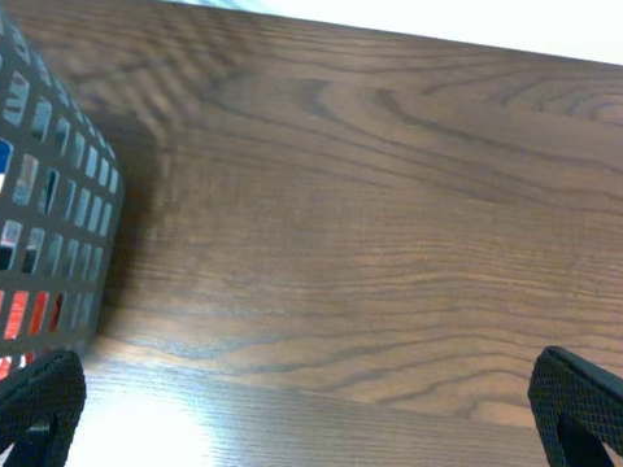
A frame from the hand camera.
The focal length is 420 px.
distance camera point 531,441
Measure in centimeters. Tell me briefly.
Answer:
The distance from the camera to point 531,441 is 35.4 cm.
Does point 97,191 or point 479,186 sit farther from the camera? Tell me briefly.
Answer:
From the camera's viewpoint, the farther of point 97,191 and point 479,186 is point 479,186.
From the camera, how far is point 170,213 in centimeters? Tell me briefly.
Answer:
The z-distance from the camera to point 170,213 is 38.7 cm.
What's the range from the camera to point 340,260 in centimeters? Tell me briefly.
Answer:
The estimated depth of point 340,260 from the camera is 38.0 cm.
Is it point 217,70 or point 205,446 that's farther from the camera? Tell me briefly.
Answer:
Of point 217,70 and point 205,446, the one farther from the camera is point 217,70.
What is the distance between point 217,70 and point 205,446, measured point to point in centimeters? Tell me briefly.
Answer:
Between point 217,70 and point 205,446, the distance is 34.5 cm.
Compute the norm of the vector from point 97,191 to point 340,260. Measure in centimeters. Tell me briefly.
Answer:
The 3D distance between point 97,191 and point 340,260 comes to 20.5 cm.
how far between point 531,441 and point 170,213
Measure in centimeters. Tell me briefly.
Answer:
Measured in 3D, the distance from point 531,441 to point 170,213 is 37.2 cm.
